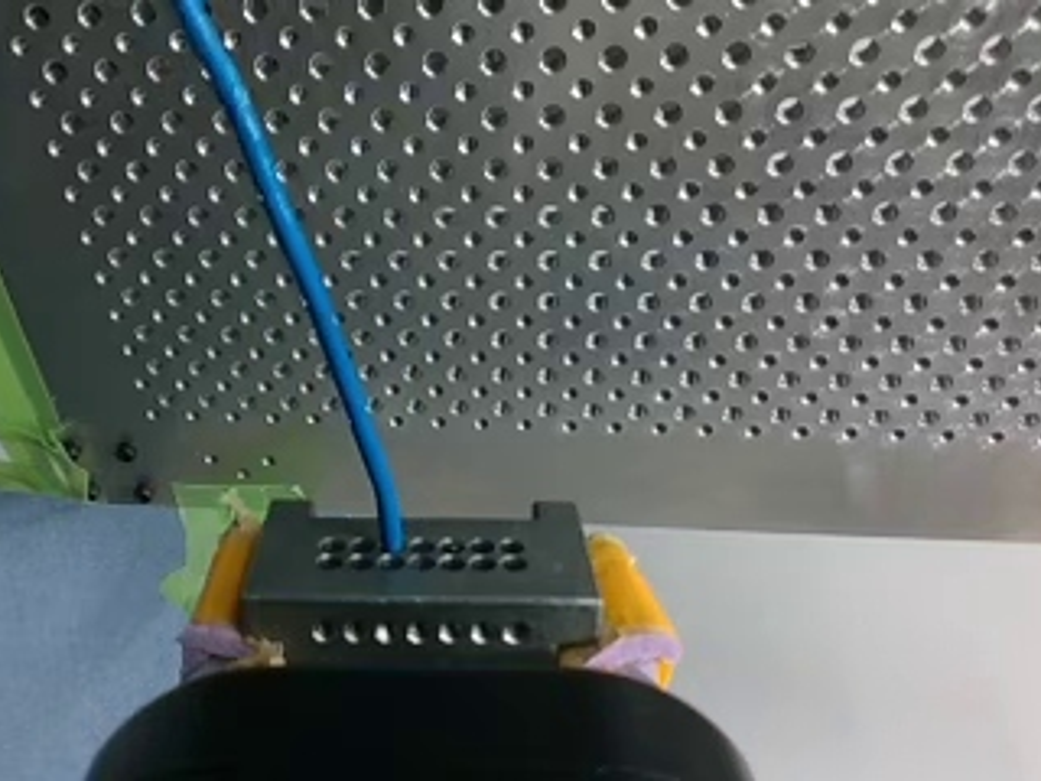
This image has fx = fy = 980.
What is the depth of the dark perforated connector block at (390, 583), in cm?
11.4
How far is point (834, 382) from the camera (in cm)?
41.5
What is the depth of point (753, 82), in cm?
33.1
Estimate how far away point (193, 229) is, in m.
0.400
